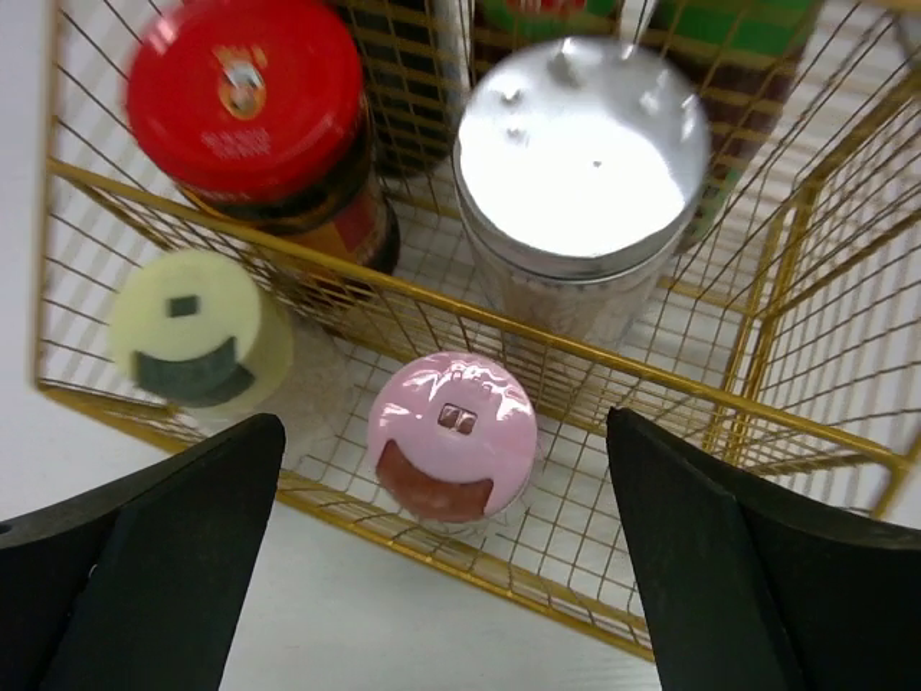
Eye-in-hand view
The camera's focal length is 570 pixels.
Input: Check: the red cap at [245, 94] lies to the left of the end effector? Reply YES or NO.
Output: YES.
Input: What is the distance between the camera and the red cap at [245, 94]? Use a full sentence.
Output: The image puts the red cap at [245, 94] at a depth of 15.2 centimetres.
